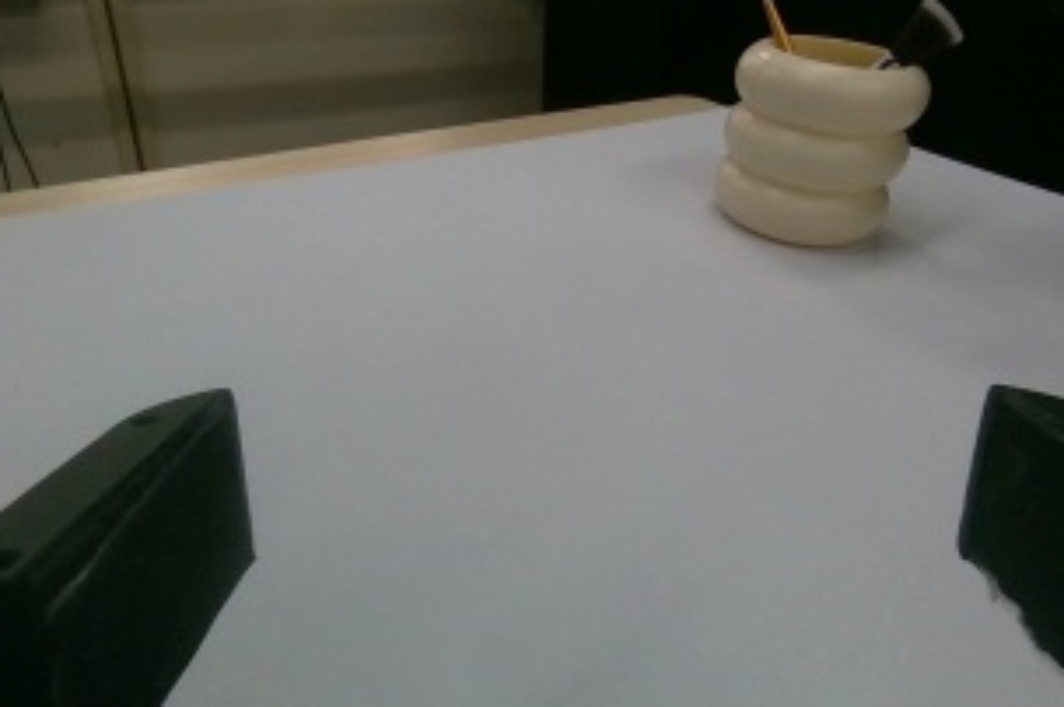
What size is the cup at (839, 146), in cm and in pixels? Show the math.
Actual span ≈ 9.6 cm
Endpoints: (731, 119), (904, 163)
Span in pixels = √((904 - 731)² + (163 - 119)²) = 179 px
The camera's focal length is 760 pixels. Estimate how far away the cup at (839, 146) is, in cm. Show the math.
Depth = focal length × actual span / span in pixels = 760 × 9.6 / 179 = 40.8 cm
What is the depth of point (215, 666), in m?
0.191
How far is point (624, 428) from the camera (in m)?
0.284
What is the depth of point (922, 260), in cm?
43.3
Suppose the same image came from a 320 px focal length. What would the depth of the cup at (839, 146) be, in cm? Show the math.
Depth = focal length × actual span / span in pixels = 320 × 9.6 / 179 = 17.2 cm
